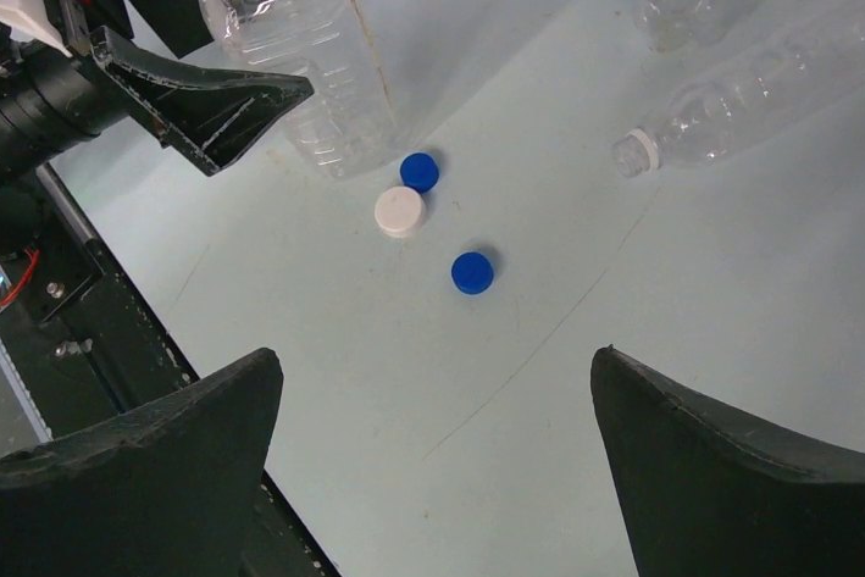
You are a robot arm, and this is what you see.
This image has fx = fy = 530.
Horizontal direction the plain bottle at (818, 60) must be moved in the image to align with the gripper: left.
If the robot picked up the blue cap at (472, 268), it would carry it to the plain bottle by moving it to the right in the frame.
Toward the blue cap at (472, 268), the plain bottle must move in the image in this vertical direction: down.
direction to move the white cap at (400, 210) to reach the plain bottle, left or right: right
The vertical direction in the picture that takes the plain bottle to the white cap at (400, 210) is down.
